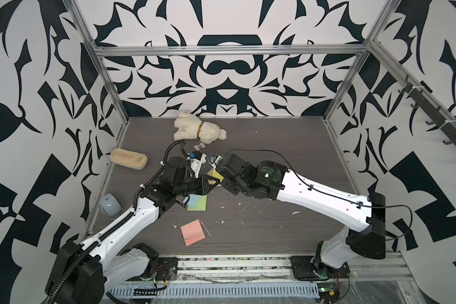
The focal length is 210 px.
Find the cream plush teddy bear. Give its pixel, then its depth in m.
(187, 125), 1.053 m
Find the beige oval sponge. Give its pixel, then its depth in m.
(136, 160), 0.990 m
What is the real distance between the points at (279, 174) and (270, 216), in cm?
45.2
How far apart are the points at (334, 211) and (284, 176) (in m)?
0.117
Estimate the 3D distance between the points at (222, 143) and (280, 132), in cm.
33.8
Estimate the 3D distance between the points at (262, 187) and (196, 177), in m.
0.290
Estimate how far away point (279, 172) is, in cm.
50.0
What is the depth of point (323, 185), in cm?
47.0
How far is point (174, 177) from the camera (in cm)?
61.1
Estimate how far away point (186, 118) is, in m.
1.058
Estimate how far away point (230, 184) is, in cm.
64.5
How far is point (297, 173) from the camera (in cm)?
49.0
